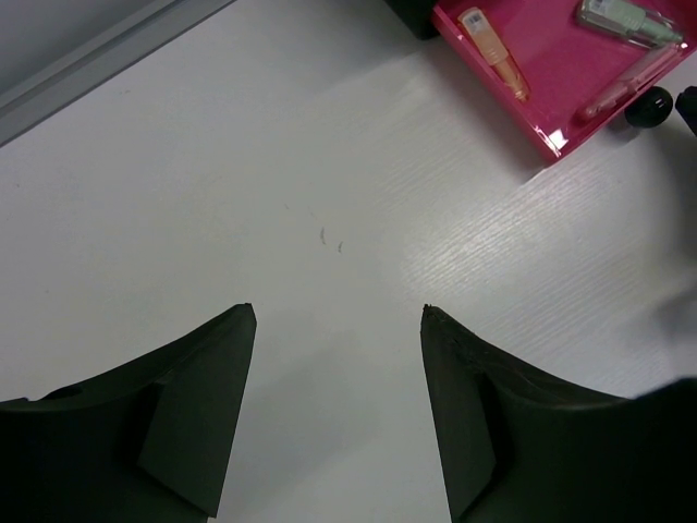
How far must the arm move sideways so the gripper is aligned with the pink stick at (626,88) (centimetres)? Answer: 21.6cm to the right, approximately.
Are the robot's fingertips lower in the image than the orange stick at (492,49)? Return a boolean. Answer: True.
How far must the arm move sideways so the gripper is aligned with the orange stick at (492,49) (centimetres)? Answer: 11.8cm to the right, approximately.
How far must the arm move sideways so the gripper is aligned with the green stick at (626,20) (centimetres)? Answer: 22.3cm to the right, approximately.
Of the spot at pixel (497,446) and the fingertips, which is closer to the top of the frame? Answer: The fingertips are closer to the top edge than the spot at pixel (497,446).
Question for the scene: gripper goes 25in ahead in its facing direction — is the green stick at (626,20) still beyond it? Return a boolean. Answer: false
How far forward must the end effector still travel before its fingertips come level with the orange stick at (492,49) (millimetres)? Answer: Roughly 255mm.
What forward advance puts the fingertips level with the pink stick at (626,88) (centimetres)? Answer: Approx. 22.2cm.
